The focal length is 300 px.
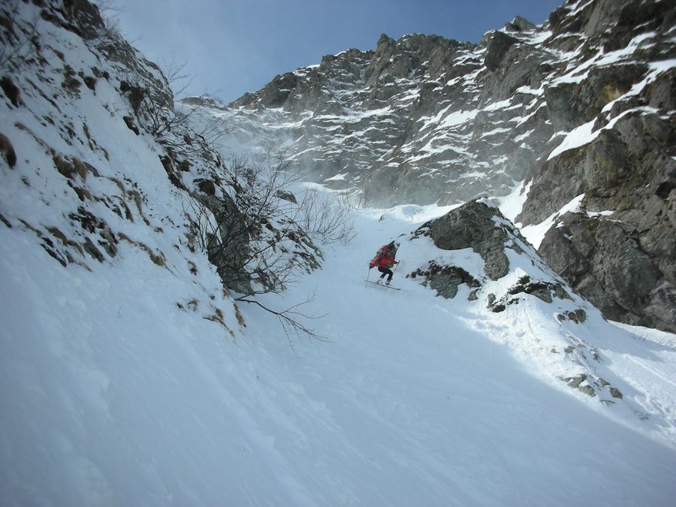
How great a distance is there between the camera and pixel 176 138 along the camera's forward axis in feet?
25.9

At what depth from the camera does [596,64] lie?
27.5m

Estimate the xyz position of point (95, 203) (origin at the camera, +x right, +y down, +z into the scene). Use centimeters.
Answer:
(-290, -59, 354)

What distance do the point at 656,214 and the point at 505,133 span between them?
2993cm

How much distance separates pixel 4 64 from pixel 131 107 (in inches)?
101

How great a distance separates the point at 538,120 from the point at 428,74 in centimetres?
4763

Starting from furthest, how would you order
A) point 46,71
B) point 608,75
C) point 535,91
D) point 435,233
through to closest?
1. point 535,91
2. point 608,75
3. point 435,233
4. point 46,71

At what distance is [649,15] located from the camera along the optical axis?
81.0ft

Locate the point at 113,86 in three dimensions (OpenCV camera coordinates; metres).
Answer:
(-4.38, -3.25, 5.80)

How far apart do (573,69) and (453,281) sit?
36755 millimetres

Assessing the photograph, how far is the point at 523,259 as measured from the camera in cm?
1008

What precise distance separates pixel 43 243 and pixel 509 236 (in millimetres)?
12186

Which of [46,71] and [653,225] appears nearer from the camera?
[46,71]

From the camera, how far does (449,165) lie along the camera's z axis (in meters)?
45.5

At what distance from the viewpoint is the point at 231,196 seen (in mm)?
7863

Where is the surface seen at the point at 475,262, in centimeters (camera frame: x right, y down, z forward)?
(502, 33, 1084)

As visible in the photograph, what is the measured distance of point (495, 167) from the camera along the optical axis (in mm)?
39000

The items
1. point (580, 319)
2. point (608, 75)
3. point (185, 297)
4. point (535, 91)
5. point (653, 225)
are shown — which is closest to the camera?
point (185, 297)

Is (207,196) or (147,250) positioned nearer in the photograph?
(147,250)

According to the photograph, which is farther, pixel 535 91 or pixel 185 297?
pixel 535 91

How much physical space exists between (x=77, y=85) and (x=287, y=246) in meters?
7.06

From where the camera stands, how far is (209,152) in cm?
888

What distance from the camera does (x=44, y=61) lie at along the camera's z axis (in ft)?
14.5
